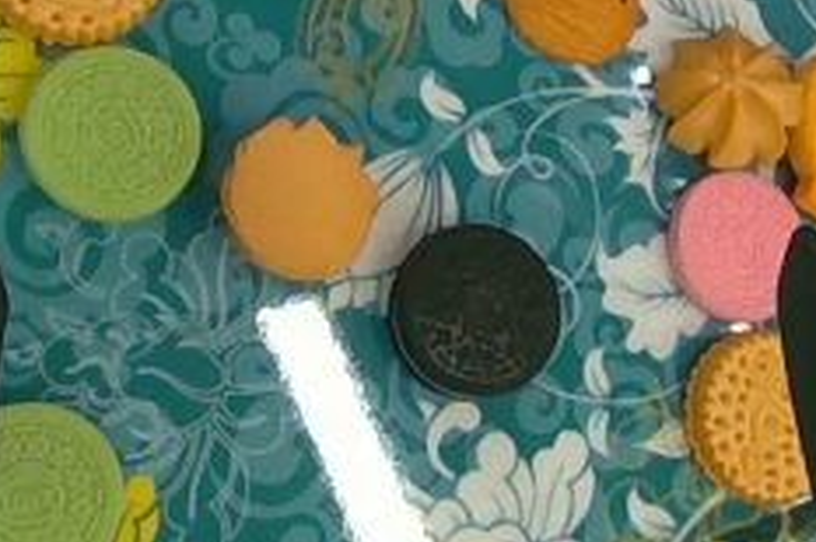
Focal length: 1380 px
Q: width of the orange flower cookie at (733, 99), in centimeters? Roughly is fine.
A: 4 cm
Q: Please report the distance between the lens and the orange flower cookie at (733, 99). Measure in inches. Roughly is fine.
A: 15 in
